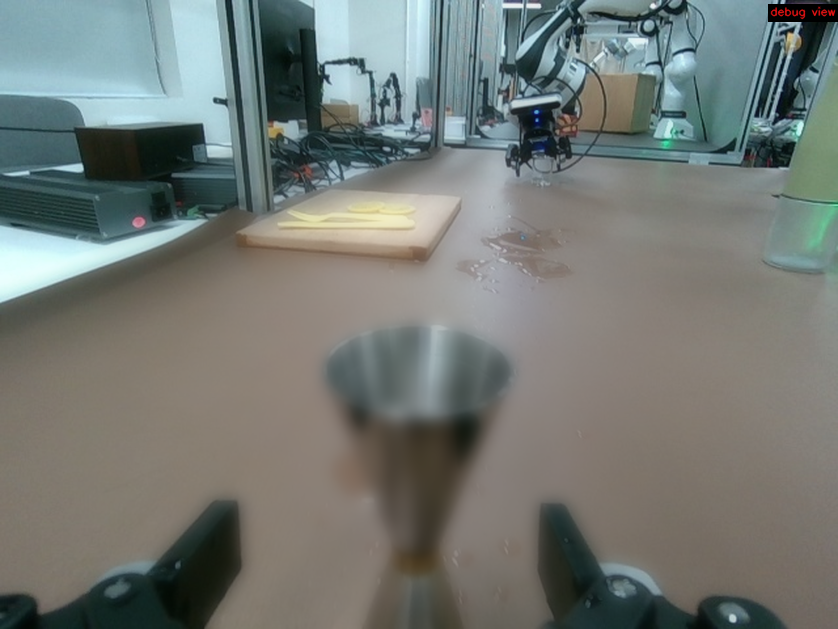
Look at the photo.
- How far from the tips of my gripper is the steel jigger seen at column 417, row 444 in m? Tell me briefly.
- Looks like 0.062 m.
